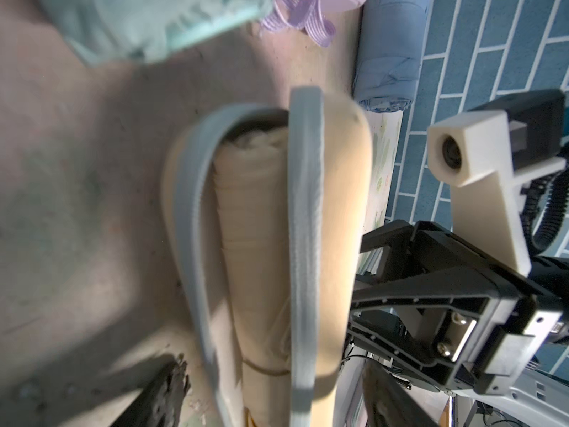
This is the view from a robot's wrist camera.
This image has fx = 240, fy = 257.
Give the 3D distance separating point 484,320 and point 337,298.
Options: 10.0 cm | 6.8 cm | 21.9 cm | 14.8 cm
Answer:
10.0 cm
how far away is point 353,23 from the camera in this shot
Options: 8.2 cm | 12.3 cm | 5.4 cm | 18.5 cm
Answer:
18.5 cm
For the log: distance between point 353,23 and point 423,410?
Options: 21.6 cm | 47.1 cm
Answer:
21.6 cm
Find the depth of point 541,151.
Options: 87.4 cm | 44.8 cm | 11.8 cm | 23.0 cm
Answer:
11.8 cm
